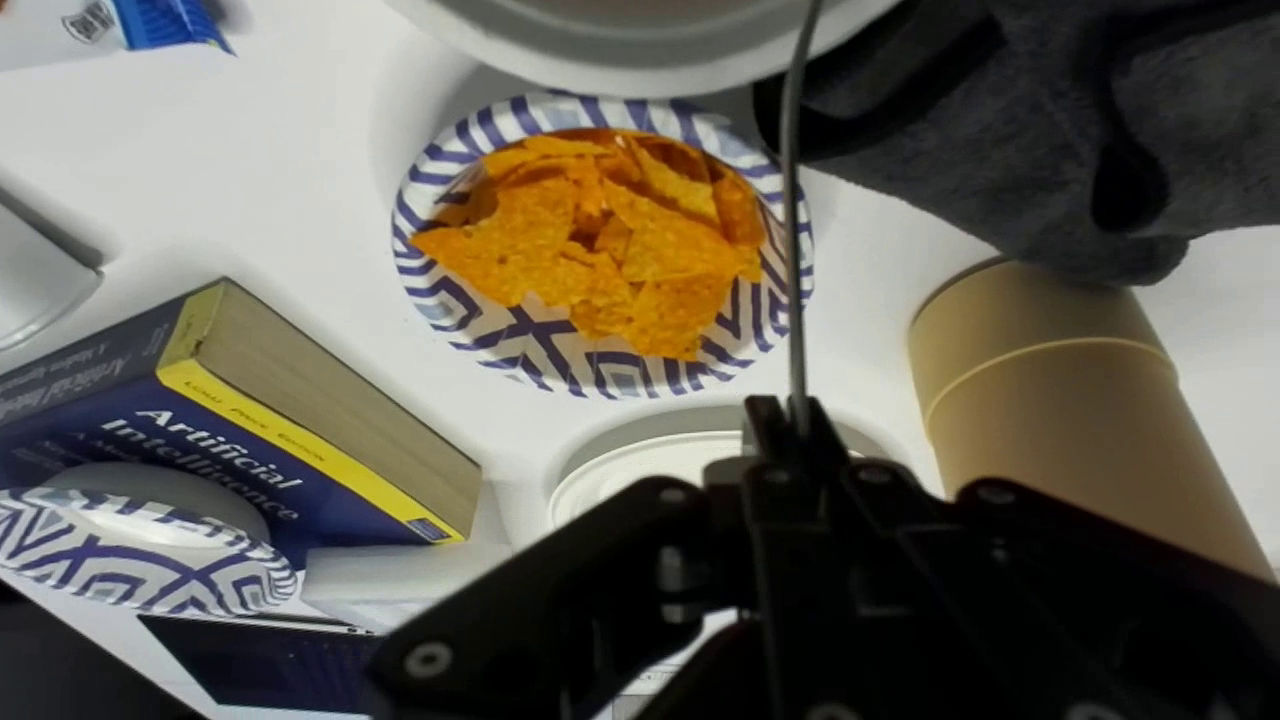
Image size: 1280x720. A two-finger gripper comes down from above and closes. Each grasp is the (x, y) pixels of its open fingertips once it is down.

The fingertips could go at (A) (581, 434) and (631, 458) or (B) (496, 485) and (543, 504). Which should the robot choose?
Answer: A

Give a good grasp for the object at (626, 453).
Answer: [[612, 489], [644, 411]]

